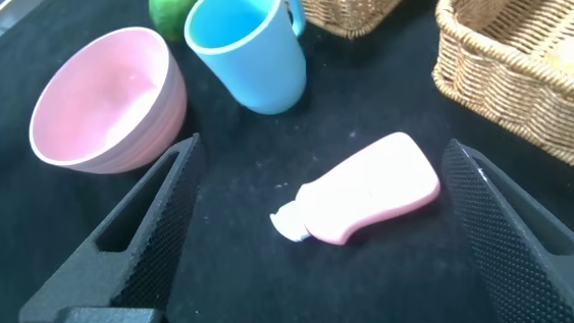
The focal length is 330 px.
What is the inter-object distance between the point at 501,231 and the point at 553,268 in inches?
0.68

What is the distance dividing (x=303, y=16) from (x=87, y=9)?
417mm

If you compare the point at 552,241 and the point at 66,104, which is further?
the point at 66,104

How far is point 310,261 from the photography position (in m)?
0.239

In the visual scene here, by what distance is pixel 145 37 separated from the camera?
1.070 feet

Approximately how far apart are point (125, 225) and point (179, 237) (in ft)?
0.060

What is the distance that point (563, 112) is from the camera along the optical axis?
18.4cm

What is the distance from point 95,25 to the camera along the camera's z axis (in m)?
0.504

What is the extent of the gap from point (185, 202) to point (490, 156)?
215 millimetres

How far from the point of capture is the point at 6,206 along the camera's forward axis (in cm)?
38.4

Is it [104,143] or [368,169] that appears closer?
[368,169]

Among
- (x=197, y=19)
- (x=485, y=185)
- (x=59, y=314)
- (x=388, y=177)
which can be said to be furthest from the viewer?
(x=197, y=19)

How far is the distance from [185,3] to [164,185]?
1.109ft

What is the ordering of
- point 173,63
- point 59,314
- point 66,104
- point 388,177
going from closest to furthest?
point 59,314 < point 388,177 < point 173,63 < point 66,104

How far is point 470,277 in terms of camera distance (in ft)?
0.655

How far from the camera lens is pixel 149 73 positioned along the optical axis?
1.179ft

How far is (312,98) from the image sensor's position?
1.006 ft

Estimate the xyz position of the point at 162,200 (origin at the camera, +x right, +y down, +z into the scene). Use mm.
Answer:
(-35, 11, 95)

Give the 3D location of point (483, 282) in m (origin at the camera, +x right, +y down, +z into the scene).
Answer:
(0.121, 0.074, 0.196)

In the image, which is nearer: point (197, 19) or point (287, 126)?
point (197, 19)

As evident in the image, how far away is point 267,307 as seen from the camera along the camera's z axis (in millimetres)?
234

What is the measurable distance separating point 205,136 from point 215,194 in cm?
6.7

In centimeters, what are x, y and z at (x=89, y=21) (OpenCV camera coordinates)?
(-30.3, -21.4, 51.6)
